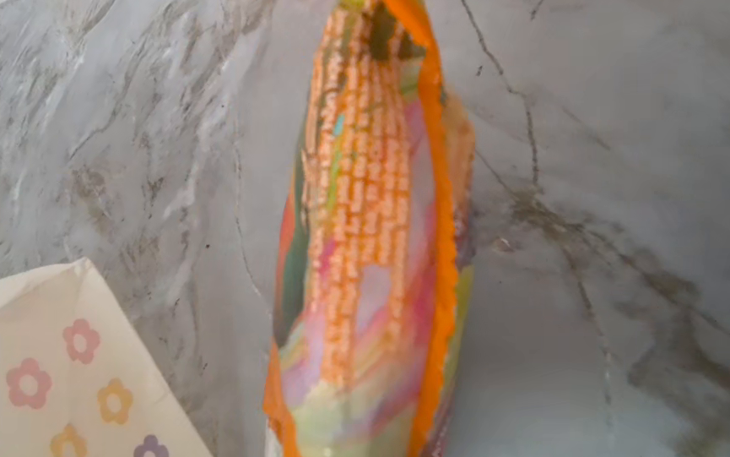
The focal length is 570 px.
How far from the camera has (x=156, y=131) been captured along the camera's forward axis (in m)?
0.327

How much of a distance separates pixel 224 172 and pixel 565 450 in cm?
19.2

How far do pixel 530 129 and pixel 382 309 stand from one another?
14.9 centimetres

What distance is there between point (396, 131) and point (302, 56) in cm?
21.4

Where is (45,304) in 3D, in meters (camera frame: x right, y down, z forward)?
(-0.103, 0.023, 0.174)

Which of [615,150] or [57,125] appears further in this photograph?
[57,125]

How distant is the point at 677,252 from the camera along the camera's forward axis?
169 mm

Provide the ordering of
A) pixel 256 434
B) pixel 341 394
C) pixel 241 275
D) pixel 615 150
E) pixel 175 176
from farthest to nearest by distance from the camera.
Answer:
pixel 175 176 → pixel 241 275 → pixel 256 434 → pixel 615 150 → pixel 341 394

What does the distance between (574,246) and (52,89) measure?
40.6cm

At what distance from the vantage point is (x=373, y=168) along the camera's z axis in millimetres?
73

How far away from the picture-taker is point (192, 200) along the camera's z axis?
0.955 ft

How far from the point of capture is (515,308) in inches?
7.40

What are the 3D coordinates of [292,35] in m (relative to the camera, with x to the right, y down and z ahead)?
(-0.038, -0.093, 0.284)

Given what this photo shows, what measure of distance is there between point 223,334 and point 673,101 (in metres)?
0.192

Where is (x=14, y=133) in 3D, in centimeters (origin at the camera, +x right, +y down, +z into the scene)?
(-28.9, -7.3, 43.8)

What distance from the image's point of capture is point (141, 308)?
0.950 ft

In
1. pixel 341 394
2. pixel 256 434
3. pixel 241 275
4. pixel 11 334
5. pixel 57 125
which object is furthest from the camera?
pixel 57 125

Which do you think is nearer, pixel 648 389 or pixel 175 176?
pixel 648 389

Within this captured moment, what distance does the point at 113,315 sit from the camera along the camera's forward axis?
191 mm

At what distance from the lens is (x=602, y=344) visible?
0.172 meters

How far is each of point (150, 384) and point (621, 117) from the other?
17.7 centimetres

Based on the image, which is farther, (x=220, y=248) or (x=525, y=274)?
(x=220, y=248)

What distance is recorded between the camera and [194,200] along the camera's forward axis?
11.42 inches
